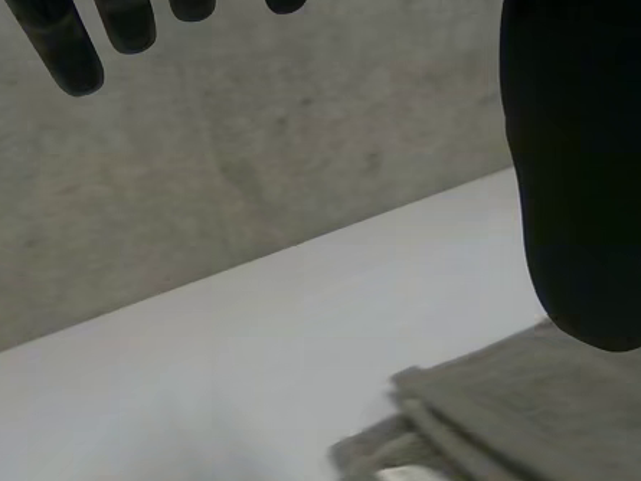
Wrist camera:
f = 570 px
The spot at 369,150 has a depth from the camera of 74.1 centimetres.
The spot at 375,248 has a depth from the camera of 63.5 centimetres.
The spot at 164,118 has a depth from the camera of 62.2 centimetres.
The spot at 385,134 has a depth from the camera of 74.8 centimetres.
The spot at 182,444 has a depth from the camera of 36.9 centimetres.
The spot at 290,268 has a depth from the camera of 63.1 centimetres.
